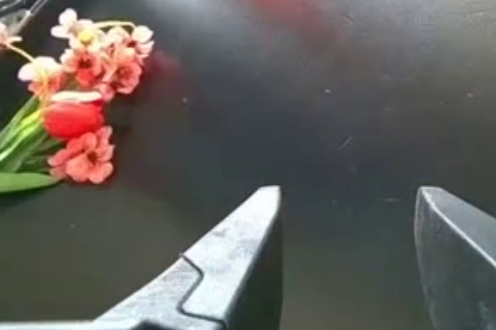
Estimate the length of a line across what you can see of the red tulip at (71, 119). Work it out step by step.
Actual size ≈ 4.3 cm
Opposite edges: (43, 119), (103, 119)
Size in the image = 103 - 43 = 60 px
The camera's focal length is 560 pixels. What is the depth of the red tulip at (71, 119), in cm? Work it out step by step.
Depth = focal length · actual size / size in the image = 560 · 4.3 / 60 = 40.1 cm
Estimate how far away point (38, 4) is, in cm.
57.5
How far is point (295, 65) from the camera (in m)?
0.37
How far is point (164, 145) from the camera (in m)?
0.39
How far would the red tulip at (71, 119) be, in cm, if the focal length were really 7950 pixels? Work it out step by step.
Depth = focal length · actual size / size in the image = 7950 · 4.3 / 60 = 569.8 cm
